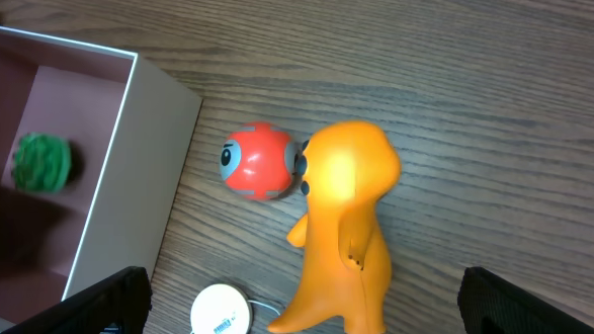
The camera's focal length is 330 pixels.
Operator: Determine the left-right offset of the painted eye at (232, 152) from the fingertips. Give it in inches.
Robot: left 1.9 in
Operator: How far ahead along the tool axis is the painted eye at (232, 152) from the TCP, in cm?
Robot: about 14.0 cm
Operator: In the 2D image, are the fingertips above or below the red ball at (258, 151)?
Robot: below
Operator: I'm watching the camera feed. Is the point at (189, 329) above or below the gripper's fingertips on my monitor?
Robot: below
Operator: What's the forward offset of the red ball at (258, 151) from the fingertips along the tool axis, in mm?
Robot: about 138 mm
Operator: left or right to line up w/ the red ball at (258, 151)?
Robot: left
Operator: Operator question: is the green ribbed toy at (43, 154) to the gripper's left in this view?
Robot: yep
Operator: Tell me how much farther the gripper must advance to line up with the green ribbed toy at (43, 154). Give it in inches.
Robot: about 7.2 in
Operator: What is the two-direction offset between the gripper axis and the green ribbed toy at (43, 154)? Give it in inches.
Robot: left 8.6 in, then down 1.3 in
